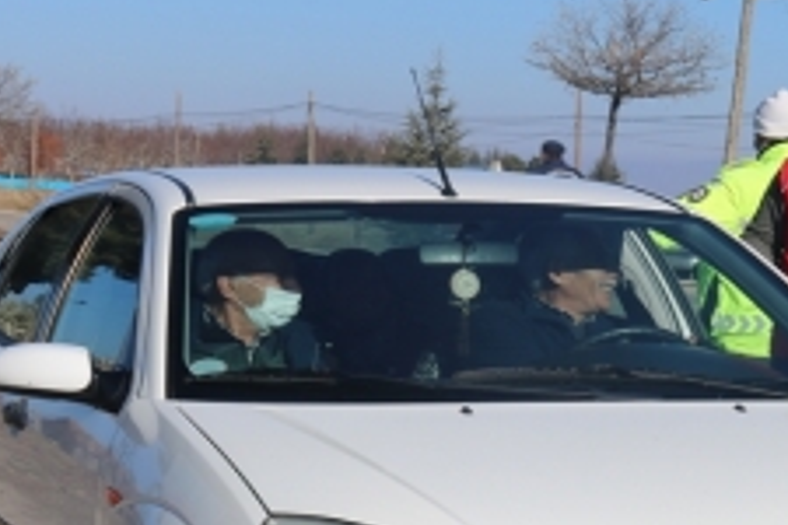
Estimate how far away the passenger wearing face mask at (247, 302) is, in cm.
558.6
